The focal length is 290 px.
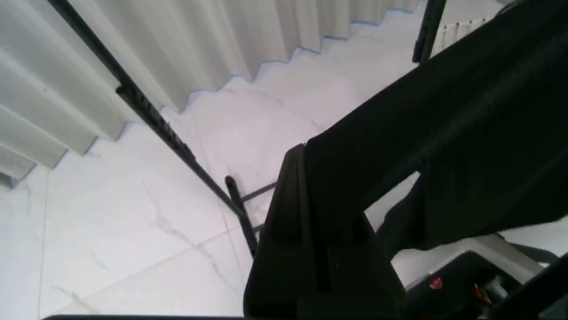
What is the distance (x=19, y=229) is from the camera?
1.244 meters

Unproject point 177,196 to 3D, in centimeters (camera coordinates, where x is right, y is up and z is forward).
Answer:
(-44.1, -14.3, 121.2)

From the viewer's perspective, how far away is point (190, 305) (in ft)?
3.251

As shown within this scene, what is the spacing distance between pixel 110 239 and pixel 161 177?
12.42 inches

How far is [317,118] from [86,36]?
0.989 meters

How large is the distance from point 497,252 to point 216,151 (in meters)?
1.056

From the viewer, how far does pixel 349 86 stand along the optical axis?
1374 mm

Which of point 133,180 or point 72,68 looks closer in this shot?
point 72,68

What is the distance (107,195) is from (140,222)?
23.4 centimetres

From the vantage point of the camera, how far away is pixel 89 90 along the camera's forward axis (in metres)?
1.210

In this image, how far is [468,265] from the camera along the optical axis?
70.7 centimetres

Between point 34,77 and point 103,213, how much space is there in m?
0.579

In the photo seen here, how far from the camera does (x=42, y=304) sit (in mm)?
1064

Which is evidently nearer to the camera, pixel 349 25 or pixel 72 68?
pixel 72 68

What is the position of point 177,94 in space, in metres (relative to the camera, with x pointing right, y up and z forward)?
(-0.511, 0.331, 1.402)

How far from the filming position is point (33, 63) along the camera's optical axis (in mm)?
1027

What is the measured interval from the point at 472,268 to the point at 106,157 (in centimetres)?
148.8

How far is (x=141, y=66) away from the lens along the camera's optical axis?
3.931 feet

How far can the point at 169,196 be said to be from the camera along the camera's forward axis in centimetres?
122.1

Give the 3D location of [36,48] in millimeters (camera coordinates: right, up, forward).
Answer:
(-860, 402, 1002)
